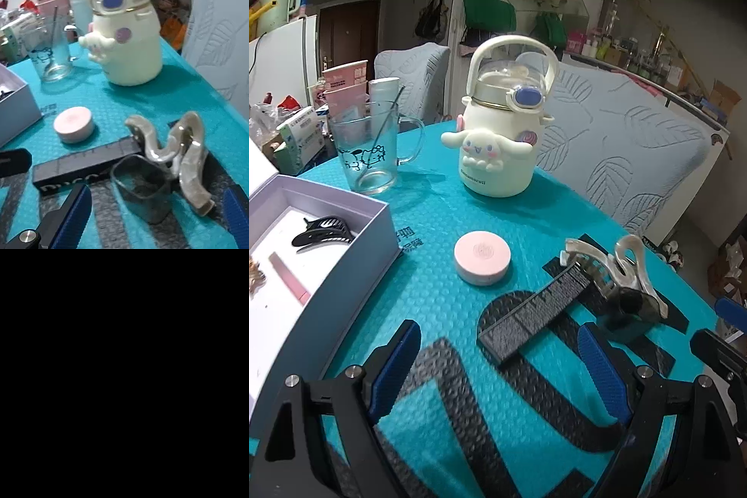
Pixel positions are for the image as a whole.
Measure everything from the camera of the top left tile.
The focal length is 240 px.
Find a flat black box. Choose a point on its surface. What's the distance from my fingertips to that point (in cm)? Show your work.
Where the fingertips would meet: pixel (159, 189), depth ~ 12.9 cm
Flat black box: pixel (88, 162), depth ~ 22.9 cm
Ahead = object depth - fingertip depth = 22.9 - 12.9 = 10.0 cm
Right of the fingertips ~ -7.0 cm
Down from the fingertips ~ 0.3 cm
Total distance = sqrt(ahead**2 + right**2 + down**2) = sqrt(10.0**2 + (-7.0)**2 + 0.3**2) = 12.2 cm
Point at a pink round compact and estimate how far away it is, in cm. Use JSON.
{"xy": [74, 123], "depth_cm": 27.6}
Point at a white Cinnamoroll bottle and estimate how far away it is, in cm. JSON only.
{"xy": [123, 41], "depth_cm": 29.1}
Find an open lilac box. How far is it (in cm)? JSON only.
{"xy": [7, 106], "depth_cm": 28.2}
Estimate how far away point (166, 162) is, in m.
0.202
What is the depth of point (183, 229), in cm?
18.1
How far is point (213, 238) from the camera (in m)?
0.168
